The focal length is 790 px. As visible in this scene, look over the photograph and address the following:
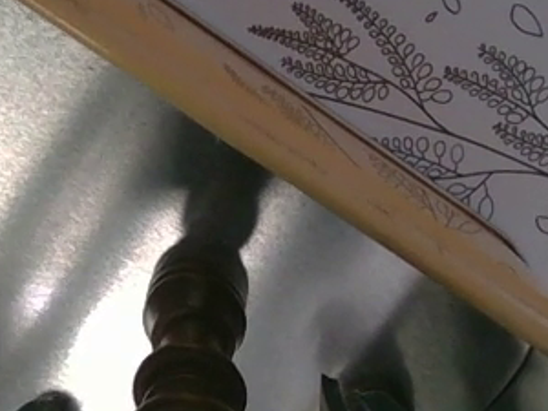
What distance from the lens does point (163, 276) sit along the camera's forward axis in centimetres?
13.6

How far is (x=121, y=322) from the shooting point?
14.3 cm

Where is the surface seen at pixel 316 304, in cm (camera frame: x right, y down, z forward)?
(0.7, 1.7, 14.3)

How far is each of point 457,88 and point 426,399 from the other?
5.8 cm

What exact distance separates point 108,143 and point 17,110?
1.6cm

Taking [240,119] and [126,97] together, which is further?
[126,97]

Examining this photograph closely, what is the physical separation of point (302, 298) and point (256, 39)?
1.84 inches

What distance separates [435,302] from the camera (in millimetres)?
145

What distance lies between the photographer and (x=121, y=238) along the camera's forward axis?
0.451 feet

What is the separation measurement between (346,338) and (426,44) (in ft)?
0.18

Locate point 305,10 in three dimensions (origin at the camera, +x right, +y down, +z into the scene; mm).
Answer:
(5, -33, 130)

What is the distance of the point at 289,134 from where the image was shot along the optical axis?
0.278 ft

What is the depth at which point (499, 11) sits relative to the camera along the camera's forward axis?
132mm

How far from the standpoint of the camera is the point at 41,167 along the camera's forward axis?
13.2 centimetres

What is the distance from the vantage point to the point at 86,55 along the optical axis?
0.13 meters

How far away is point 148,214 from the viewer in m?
0.14

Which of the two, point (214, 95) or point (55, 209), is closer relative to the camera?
point (214, 95)

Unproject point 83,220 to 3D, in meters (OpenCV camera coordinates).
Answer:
(-0.034, 0.002, 0.136)

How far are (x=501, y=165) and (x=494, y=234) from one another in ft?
0.04

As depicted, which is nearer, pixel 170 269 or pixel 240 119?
pixel 240 119

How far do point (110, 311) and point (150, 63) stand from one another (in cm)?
7.6
